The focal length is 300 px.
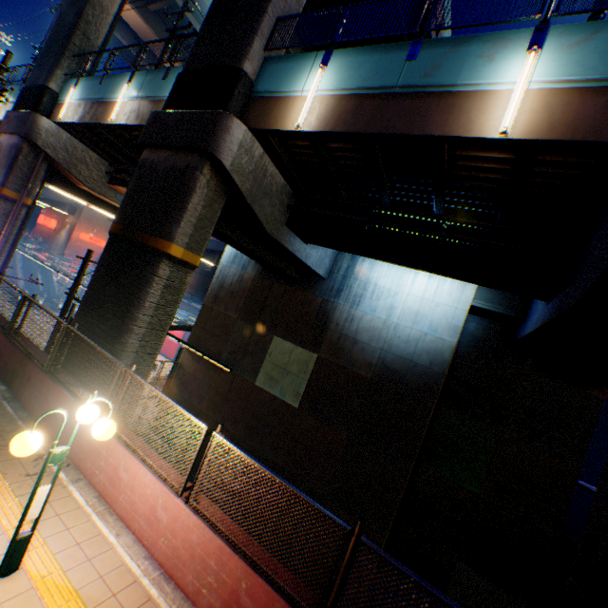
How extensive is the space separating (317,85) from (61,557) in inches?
445

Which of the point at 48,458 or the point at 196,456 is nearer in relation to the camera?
the point at 48,458

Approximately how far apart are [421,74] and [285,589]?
33.4ft

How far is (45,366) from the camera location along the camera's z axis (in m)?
7.27

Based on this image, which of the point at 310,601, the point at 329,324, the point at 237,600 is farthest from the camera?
the point at 329,324

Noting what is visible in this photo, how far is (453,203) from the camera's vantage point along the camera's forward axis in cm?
934

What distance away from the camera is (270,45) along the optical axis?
32.5ft

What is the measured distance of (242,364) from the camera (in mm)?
18250

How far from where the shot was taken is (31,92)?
1638cm

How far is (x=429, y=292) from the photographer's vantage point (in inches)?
574

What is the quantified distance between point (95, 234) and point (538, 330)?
56.6m

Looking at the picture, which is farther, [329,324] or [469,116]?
[329,324]

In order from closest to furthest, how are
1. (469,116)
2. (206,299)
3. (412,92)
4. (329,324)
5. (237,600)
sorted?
(237,600) < (469,116) < (412,92) < (329,324) < (206,299)

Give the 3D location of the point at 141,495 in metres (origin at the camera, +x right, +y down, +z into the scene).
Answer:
(-2.78, 3.27, 5.19)

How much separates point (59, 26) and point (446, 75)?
72.9ft

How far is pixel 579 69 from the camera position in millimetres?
5832

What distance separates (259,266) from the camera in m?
19.3

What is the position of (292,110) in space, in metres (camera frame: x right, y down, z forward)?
(-0.35, -5.65, 8.89)

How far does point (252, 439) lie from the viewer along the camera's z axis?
55.5 ft

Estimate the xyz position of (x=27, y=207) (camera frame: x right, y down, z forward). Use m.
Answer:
(-15.19, -5.29, 16.67)

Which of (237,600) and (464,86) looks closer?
(237,600)

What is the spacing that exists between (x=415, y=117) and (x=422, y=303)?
9.19m

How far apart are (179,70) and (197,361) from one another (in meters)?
15.3
